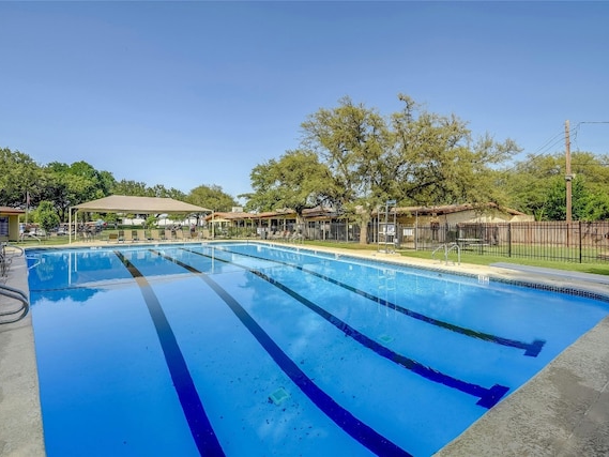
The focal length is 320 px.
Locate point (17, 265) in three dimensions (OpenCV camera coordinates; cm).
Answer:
(-947, 123, 1059)

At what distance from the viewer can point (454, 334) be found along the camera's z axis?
561 cm

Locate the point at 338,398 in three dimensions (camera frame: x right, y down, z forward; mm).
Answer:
(380, 1881, 3574)

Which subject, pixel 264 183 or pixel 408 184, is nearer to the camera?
pixel 408 184

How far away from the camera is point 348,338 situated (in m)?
5.37

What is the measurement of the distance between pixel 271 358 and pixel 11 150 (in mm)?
41290

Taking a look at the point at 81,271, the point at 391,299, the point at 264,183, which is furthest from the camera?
the point at 264,183

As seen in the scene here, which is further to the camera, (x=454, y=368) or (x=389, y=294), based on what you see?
(x=389, y=294)

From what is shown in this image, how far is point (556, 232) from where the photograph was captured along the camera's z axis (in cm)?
1838

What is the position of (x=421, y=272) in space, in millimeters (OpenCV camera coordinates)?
(3958, 1485, 10978)

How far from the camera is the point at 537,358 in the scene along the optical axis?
4566 millimetres

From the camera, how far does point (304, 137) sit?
20.8 meters

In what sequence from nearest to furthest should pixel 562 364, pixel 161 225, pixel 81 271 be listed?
pixel 562 364
pixel 81 271
pixel 161 225

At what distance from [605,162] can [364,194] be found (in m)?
36.7

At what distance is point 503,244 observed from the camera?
21.0 meters

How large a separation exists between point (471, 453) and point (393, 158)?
18.1 meters

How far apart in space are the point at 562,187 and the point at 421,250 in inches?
586

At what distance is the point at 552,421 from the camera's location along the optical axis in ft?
7.27

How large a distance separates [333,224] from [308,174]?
693 centimetres

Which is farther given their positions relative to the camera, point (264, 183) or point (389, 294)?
point (264, 183)

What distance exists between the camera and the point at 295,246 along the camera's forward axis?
19715 mm

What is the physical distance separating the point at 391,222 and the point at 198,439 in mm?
23158

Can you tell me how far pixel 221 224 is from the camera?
140 feet
